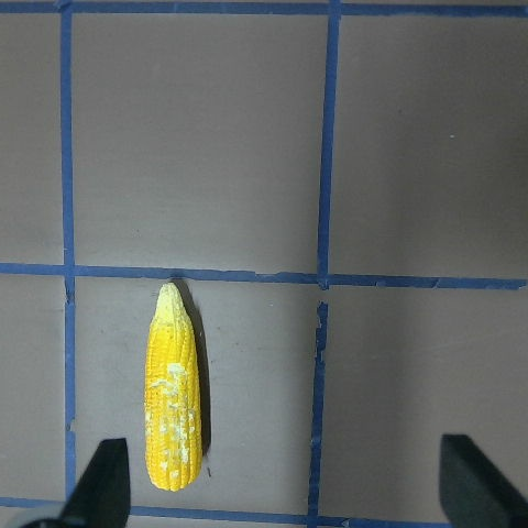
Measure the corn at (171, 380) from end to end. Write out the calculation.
True size ~ 18.8 cm
Opposite edges: (170, 283), (174, 491)
Apparent size = sqrt((174 - 170)**2 + (491 - 283)**2) = 208 px
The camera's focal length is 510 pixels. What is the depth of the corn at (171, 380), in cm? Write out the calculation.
Depth = focal length * true size / apparent size = 510 * 18.8 / 208 = 46.1 cm
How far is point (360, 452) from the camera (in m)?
0.489
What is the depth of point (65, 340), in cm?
49.3
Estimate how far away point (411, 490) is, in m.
0.490
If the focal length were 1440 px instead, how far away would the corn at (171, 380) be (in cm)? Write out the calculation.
Depth = focal length * true size / apparent size = 1440 * 18.8 / 208 = 130.2 cm
